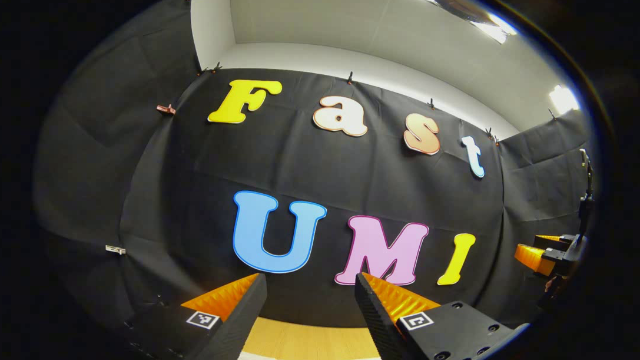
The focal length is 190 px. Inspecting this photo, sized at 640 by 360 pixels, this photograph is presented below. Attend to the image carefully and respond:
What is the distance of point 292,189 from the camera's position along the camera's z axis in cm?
64.0

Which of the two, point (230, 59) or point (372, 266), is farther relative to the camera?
point (230, 59)

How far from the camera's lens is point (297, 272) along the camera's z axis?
0.622 meters

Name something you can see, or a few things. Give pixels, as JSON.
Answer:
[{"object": "bench", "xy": [312, 340]}]

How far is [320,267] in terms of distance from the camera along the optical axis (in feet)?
2.052

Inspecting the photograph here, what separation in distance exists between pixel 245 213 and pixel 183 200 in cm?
28.4

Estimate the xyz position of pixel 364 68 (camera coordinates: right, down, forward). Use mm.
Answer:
(262, -742, 899)

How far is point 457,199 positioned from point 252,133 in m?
0.911

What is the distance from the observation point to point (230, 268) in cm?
61.0

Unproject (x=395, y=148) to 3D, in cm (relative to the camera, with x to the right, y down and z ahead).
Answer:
(29.2, -13.8, 67.6)

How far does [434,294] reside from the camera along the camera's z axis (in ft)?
2.170

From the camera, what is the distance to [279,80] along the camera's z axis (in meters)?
0.687

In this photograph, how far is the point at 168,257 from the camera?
56.6cm

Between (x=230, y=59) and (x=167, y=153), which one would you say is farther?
(x=230, y=59)

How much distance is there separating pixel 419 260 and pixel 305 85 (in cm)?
95.1

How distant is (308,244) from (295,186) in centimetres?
23.6

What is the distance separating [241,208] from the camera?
24.25 inches
